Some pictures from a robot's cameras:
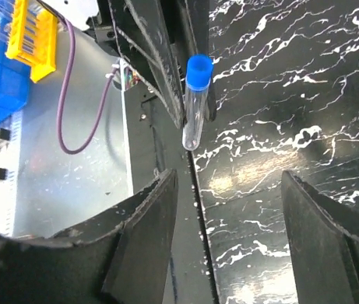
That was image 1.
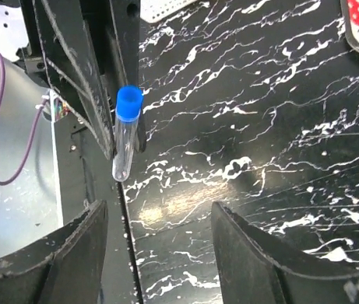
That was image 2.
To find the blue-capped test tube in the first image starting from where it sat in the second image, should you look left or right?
right
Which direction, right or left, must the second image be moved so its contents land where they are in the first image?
right
